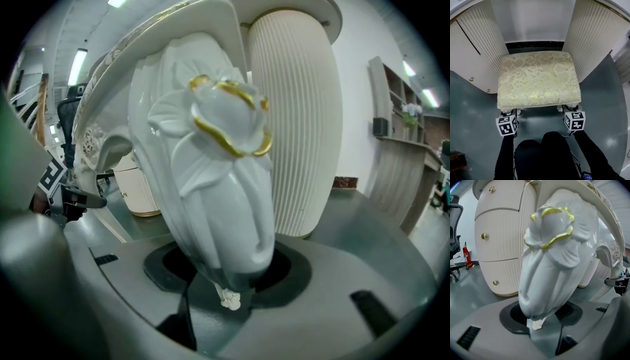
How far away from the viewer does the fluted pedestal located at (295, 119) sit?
Around 0.143 m.
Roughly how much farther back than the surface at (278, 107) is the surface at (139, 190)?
The surface at (139, 190) is farther by 0.190 m.
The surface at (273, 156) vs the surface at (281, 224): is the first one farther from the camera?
no
